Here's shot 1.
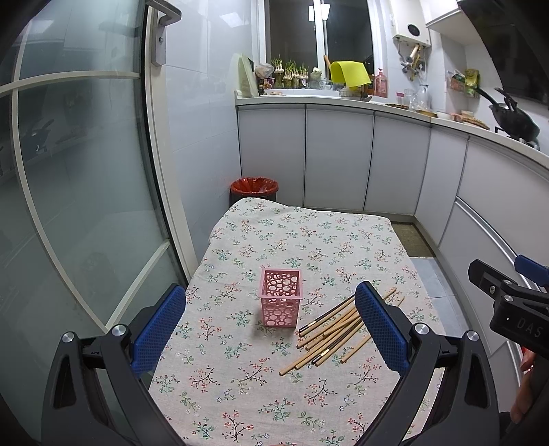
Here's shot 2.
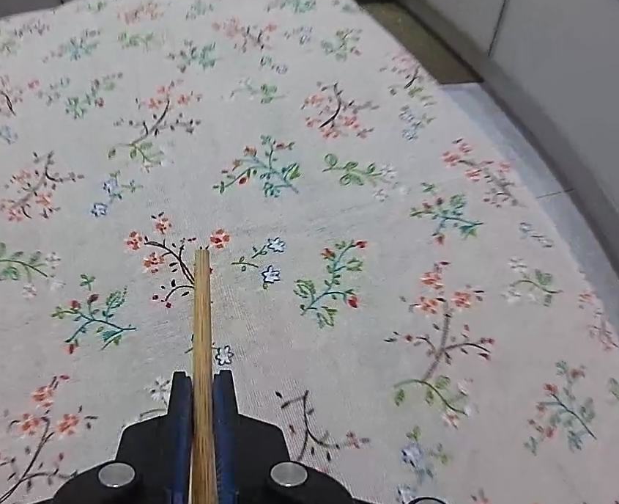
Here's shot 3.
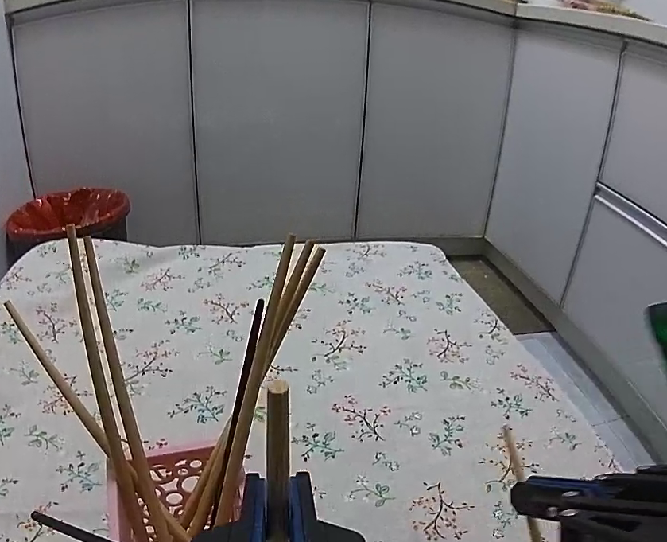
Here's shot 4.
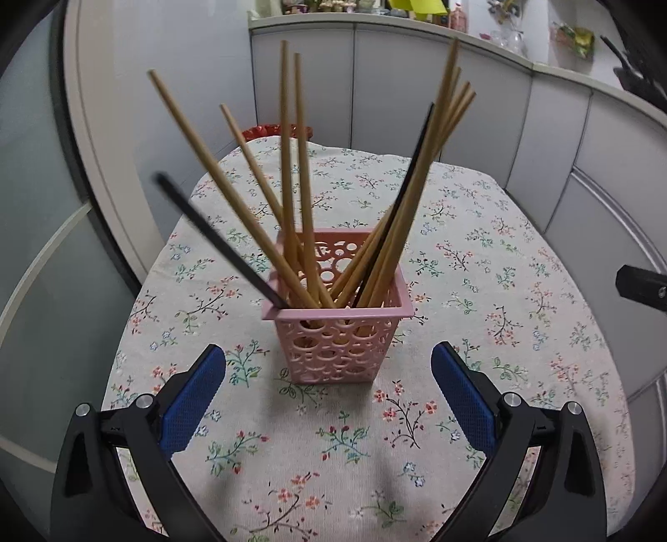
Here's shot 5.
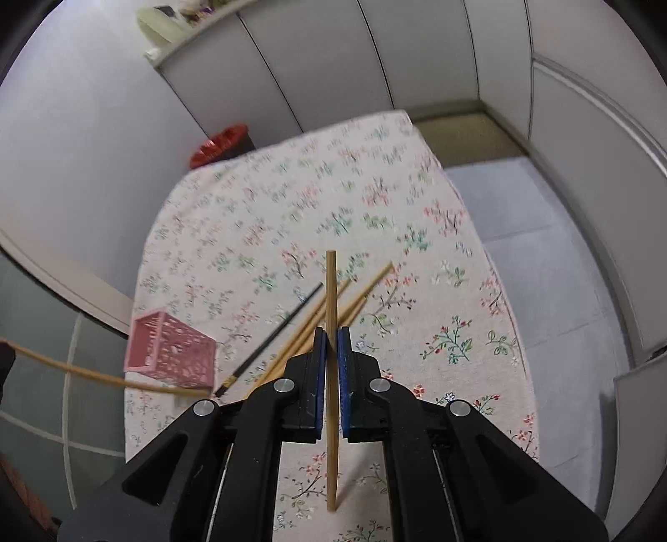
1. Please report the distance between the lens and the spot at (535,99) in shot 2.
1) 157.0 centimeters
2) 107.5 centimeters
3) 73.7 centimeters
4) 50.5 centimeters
3
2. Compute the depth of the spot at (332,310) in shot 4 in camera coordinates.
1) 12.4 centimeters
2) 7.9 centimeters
1
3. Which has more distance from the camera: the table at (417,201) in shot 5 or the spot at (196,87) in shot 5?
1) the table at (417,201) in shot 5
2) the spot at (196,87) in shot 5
2
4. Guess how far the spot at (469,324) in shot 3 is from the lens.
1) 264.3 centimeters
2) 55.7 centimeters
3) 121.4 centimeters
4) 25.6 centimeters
2
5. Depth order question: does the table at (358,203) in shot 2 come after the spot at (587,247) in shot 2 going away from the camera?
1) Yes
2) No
2
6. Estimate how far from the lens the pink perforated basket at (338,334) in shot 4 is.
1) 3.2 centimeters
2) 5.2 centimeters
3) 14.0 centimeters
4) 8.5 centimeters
3
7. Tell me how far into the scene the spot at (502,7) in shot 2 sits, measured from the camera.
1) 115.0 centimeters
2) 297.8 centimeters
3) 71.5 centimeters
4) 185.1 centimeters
3
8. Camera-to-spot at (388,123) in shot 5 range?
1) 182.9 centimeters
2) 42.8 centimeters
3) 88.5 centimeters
2
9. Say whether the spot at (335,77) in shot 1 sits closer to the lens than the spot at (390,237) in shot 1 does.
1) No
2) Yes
1
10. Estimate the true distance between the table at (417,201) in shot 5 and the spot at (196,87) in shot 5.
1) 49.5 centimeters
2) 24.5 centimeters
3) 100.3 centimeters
3
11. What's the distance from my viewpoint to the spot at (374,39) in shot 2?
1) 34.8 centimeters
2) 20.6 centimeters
1
